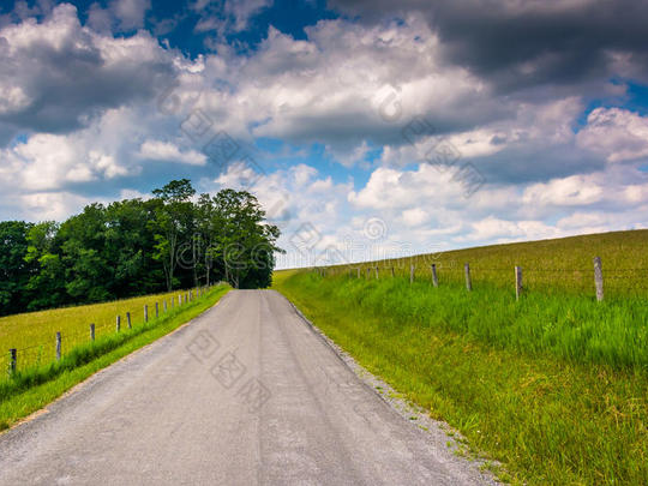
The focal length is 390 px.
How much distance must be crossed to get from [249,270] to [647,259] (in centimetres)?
6075

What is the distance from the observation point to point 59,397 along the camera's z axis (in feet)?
25.2

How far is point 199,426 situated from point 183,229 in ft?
205

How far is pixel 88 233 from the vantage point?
182 ft

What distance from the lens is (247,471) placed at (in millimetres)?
4349

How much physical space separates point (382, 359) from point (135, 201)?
6276 centimetres

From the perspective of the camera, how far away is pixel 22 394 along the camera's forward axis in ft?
26.8

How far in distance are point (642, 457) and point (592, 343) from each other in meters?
3.07

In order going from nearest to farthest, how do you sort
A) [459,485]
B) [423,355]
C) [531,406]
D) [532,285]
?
[459,485]
[531,406]
[423,355]
[532,285]

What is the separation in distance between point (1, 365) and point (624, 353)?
642 inches

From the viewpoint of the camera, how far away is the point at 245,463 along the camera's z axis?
452 centimetres

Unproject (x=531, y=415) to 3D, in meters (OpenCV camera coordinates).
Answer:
(3.05, 2.55, 5.80)

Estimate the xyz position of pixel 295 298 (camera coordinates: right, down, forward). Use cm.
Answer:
(-240, 468, 3277)

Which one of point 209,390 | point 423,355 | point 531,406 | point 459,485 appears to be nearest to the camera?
point 459,485

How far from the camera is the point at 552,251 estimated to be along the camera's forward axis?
33535 mm

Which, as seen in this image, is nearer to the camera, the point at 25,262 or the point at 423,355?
the point at 423,355

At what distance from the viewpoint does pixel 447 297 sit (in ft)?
44.5

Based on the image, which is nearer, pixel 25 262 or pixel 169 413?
pixel 169 413

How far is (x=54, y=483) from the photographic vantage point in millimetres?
4196

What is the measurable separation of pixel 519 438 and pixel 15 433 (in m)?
7.29

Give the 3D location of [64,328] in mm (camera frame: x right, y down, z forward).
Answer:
(-15536, 5110, 22983)

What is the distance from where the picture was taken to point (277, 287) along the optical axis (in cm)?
5479

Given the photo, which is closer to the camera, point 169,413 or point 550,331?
point 169,413
